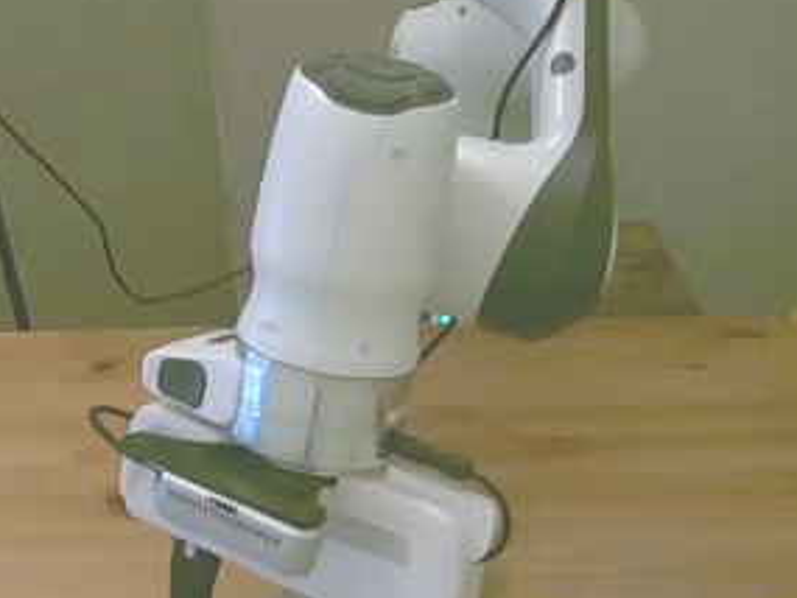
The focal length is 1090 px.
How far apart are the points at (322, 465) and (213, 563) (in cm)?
12.2
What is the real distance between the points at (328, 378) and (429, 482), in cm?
7.0
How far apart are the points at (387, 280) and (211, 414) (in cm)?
11.4
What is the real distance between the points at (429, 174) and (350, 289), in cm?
5.8
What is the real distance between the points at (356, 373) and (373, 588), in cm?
10.8
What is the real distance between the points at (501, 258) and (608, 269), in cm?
5.9
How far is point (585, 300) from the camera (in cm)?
54.8
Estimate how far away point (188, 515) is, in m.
0.57
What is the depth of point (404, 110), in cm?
45.1
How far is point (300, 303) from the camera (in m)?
0.48
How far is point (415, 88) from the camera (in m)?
0.46
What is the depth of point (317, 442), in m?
0.49
